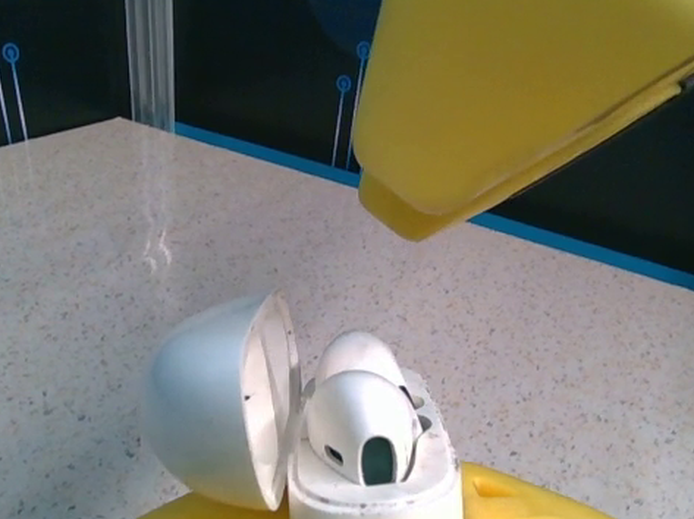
**Is a finger opening of 2.6 centimeters wide enough for the earbud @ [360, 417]? Answer yes or no.**
Yes.

**In this image, would the earbud be right or left of the case lid?**
Right.

